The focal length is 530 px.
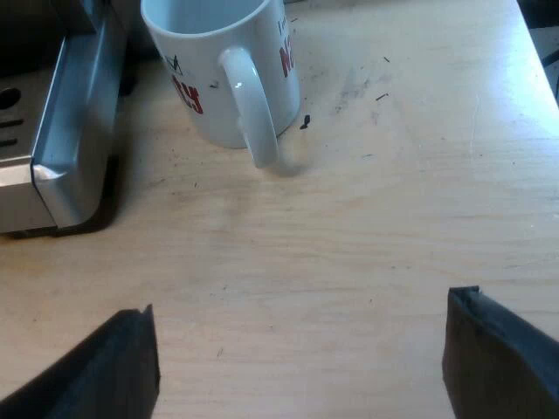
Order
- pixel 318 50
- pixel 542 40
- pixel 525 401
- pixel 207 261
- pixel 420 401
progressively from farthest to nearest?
1. pixel 542 40
2. pixel 318 50
3. pixel 207 261
4. pixel 420 401
5. pixel 525 401

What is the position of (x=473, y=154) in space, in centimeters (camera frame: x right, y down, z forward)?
(11.6, -4.1, 33.5)

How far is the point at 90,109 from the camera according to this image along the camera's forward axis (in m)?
0.343

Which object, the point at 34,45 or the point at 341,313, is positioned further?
the point at 34,45

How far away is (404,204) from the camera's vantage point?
32.3cm

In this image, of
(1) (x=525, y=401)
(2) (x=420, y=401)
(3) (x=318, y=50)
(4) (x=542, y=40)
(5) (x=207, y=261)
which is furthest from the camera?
(4) (x=542, y=40)

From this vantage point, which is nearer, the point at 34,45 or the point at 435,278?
the point at 435,278

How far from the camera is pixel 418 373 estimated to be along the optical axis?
0.879 feet

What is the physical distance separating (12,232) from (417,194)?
267 millimetres

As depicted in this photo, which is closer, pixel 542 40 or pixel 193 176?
pixel 193 176

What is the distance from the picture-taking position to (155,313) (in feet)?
1.017

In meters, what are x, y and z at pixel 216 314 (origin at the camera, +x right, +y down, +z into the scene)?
(-0.040, 0.054, 0.304)

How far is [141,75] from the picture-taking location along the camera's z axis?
0.427 meters

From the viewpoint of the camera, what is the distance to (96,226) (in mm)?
352

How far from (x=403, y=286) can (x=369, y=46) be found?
199 mm

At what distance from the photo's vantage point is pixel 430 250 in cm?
30.3

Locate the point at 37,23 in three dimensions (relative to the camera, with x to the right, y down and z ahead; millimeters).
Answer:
(-171, -135, 369)

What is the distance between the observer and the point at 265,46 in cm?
31.1

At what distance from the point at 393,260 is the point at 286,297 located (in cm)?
6.5

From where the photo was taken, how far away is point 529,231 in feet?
0.984

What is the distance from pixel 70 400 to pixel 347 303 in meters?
0.230

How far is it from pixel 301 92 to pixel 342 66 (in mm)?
37
